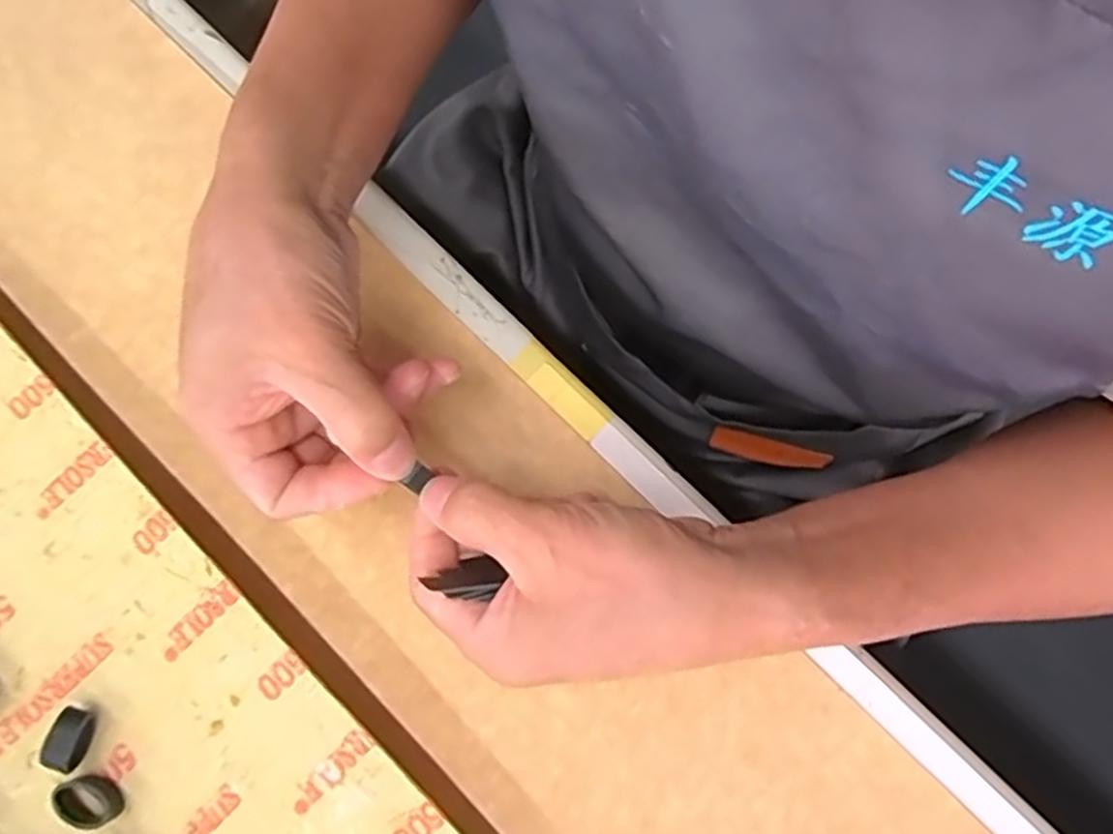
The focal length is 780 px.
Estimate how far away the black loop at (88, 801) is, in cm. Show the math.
Opposite edges: (51, 801), (124, 801)
True size: about 2.5 cm
Size in the image = 124 - 51 = 73 px
Depth = focal length * true size / size in the image = 780 * 2.5 / 73 = 26.7 cm
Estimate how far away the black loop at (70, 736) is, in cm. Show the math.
Opposite edges: (83, 708), (54, 771)
True size: about 2.4 cm
Size in the image = sqrt((83 - 54)^2 + (771 - 708)^2) = 69 px
Depth = focal length * true size / size in the image = 780 * 2.4 / 69 = 27.1 cm
